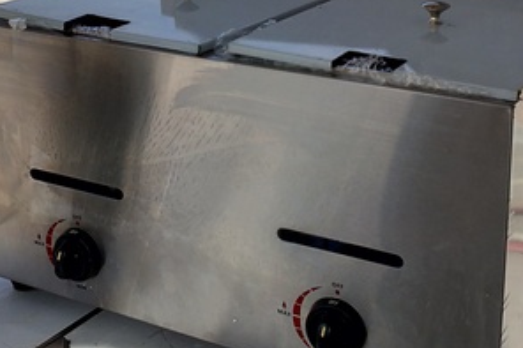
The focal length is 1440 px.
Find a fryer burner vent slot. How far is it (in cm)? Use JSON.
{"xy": [340, 248], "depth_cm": 122.3}
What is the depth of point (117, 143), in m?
1.26
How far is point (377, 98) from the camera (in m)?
1.20
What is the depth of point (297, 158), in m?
1.22
